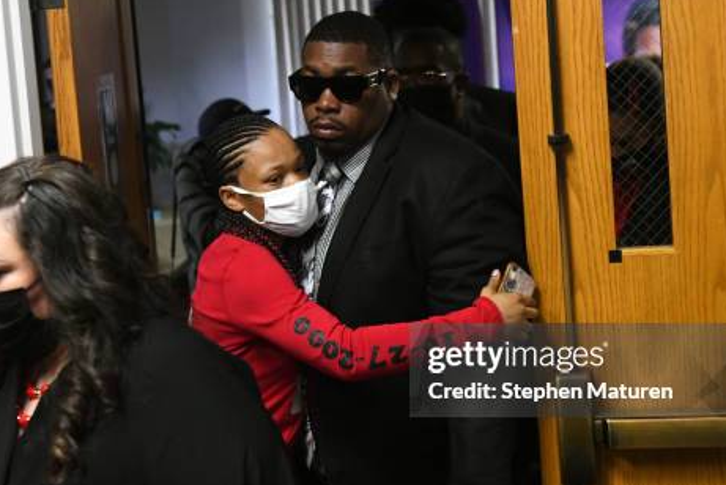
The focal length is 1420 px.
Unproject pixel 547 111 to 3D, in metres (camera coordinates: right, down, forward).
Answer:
(0.38, -0.27, 2.95)

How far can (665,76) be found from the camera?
2.89 metres

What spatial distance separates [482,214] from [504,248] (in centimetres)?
8

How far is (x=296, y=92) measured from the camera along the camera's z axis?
118 inches

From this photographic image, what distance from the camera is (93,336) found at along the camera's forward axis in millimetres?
2122

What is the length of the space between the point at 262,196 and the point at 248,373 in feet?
2.07

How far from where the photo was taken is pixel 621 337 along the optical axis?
2.97 meters

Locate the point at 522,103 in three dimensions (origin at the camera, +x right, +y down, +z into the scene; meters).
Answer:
(0.33, -0.29, 2.96)

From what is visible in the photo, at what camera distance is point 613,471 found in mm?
3029

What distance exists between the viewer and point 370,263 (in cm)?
294

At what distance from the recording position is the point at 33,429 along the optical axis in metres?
2.13

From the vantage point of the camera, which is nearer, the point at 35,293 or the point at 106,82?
the point at 35,293

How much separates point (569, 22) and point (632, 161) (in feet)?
1.03

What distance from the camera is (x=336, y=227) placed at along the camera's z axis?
299cm

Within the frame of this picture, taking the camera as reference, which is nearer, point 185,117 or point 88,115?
point 88,115

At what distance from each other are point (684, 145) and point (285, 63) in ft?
23.8

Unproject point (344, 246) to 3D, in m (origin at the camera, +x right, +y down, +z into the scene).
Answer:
(-0.04, 0.01, 2.96)

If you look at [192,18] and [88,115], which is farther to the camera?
[192,18]

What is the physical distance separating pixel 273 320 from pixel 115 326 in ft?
2.14

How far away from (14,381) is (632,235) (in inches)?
53.4

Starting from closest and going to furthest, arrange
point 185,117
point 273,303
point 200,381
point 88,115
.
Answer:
point 200,381 → point 273,303 → point 88,115 → point 185,117

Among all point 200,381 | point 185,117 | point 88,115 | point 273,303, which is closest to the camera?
point 200,381

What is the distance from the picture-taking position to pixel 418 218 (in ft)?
9.66
